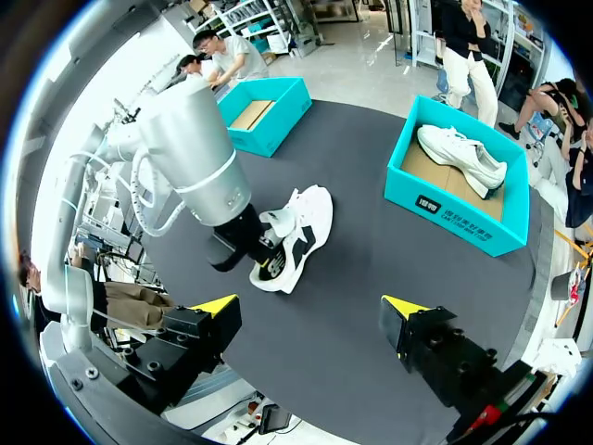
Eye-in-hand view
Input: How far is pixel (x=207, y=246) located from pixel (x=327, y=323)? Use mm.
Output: 321 mm.
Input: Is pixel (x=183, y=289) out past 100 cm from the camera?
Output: No.
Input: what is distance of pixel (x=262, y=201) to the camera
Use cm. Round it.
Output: 58 cm.
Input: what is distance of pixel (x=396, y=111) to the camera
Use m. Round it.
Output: 1.48 m.
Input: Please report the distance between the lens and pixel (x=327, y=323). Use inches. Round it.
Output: 17 in.
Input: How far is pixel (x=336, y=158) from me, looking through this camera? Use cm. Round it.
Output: 55 cm.
